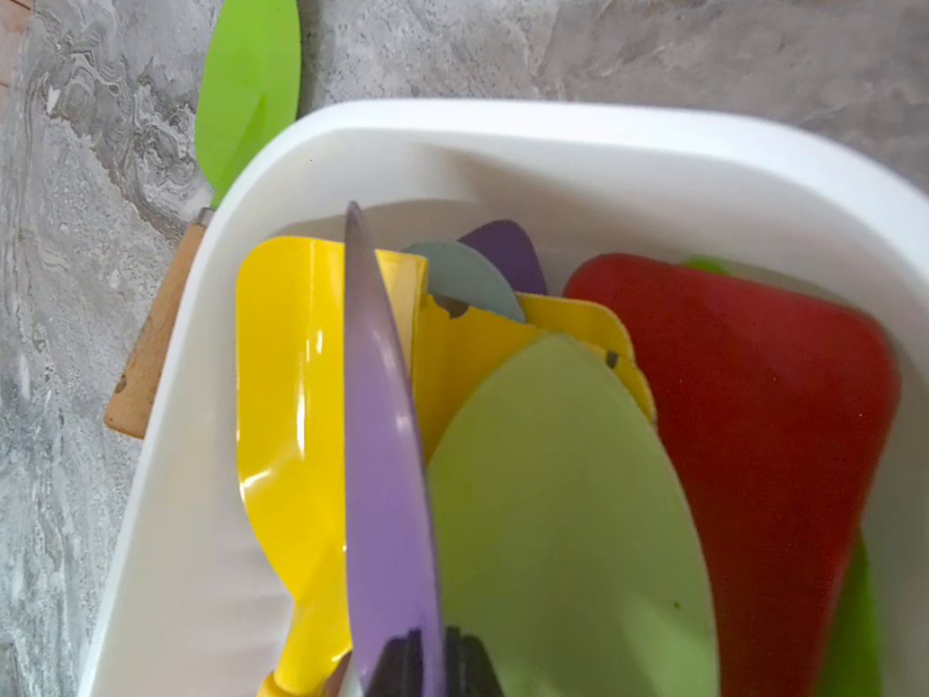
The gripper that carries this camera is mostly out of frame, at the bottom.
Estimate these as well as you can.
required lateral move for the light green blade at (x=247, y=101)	Left.
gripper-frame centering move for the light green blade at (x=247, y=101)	0.081 metres to the left and 0.053 metres up.
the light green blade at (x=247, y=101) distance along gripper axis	0.202 metres.
